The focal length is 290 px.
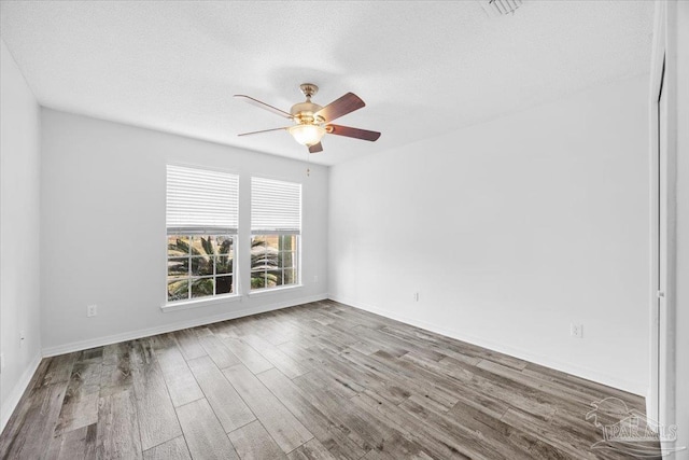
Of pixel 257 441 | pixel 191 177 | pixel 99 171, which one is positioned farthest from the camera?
pixel 191 177

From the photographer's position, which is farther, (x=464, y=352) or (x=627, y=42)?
(x=464, y=352)

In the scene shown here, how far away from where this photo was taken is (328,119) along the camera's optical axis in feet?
7.83

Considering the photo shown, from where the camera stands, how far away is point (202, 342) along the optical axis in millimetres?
3453

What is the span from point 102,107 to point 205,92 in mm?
1286

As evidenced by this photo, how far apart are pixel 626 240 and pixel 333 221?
407 cm

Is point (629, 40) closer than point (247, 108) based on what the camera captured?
Yes

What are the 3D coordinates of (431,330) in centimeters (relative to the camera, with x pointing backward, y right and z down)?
(-387, 117, 136)

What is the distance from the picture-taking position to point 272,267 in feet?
16.4

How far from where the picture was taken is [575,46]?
201 centimetres

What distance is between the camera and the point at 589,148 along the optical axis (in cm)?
261

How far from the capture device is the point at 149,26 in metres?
1.83

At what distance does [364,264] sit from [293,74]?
128 inches

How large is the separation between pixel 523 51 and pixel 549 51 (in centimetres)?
19

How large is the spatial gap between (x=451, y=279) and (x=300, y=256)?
2.73 meters

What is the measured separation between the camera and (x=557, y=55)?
2.11 m

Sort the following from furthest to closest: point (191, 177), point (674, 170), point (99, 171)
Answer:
point (191, 177), point (99, 171), point (674, 170)

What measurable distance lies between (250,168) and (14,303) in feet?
9.83

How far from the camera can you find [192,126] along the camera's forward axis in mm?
3510

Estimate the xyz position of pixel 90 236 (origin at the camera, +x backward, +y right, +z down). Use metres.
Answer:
(-3.27, -2.91, 0.07)

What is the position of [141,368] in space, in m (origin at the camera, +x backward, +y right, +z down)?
(-2.78, -1.98, 1.35)

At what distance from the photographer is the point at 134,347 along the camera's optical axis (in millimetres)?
3277

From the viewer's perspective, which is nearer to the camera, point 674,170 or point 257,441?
point 674,170
